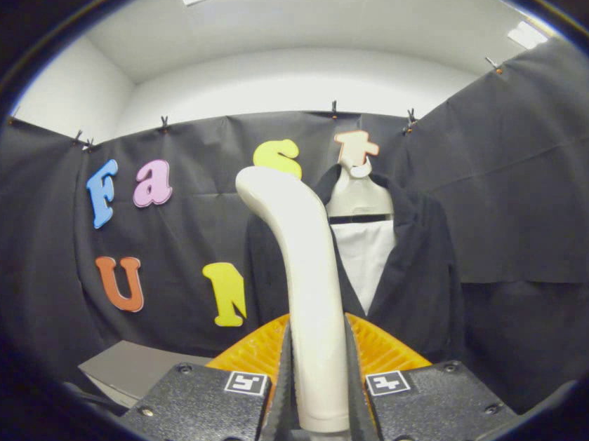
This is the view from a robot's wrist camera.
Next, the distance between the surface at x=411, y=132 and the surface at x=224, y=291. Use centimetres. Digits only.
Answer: 115.4
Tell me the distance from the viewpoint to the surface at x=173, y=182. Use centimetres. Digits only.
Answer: 85.7
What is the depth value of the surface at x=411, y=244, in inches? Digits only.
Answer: 14.0
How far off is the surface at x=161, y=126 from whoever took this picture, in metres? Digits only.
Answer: 0.887
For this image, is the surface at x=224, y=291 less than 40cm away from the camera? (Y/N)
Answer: N
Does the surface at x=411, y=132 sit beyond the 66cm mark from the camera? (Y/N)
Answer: Y
